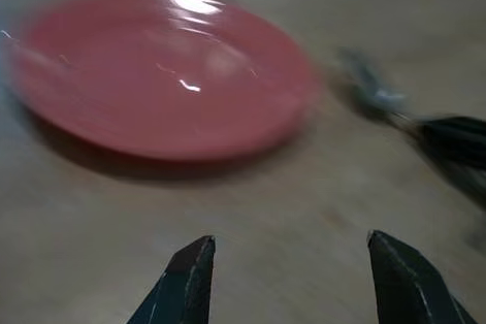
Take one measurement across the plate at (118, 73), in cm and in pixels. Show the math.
True size ≈ 20.5 cm
Opposite edges: (10, 73), (313, 73)
Size in pixels = 313 - 10 = 303 px
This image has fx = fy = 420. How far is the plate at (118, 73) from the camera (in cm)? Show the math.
Distance = focal length × true size / size in pixels = 420 × 20.5 / 303 = 28.4 cm
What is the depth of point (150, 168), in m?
0.236
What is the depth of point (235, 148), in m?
0.246
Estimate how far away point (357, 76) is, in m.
0.342
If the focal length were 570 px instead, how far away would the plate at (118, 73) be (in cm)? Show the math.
Distance = focal length × true size / size in pixels = 570 × 20.5 / 303 = 38.6 cm
